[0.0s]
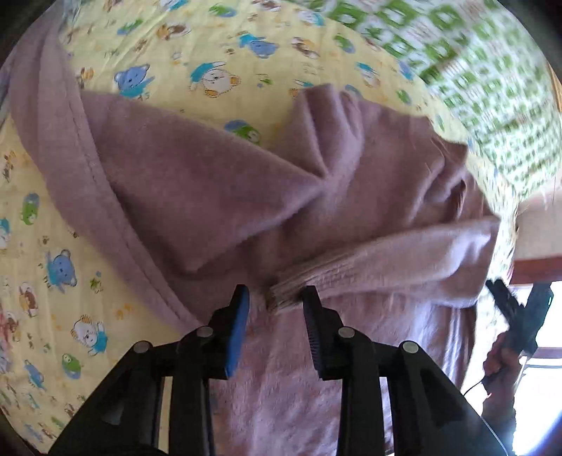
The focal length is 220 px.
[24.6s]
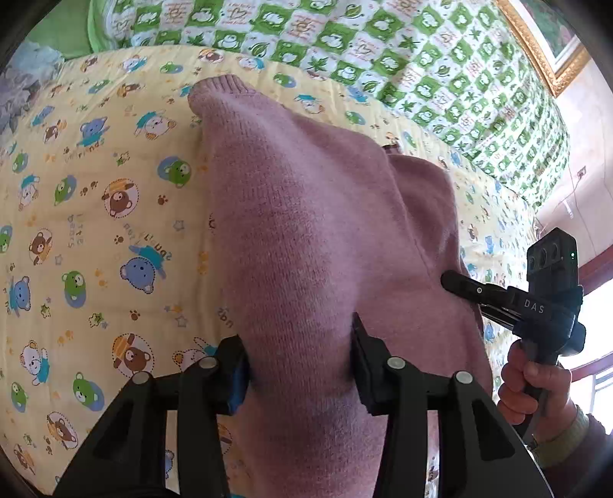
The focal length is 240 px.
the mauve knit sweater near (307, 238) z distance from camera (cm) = 9.6
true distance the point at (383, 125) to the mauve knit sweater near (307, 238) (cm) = 25.6
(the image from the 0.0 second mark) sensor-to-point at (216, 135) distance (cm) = 12.3
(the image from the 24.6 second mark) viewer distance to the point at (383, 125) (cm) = 26.2
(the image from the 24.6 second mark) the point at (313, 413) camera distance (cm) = 7.9
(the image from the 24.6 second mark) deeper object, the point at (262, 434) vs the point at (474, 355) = point at (474, 355)
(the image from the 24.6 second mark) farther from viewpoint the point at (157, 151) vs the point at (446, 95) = point at (446, 95)
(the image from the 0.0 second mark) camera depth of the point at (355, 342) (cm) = 6.9
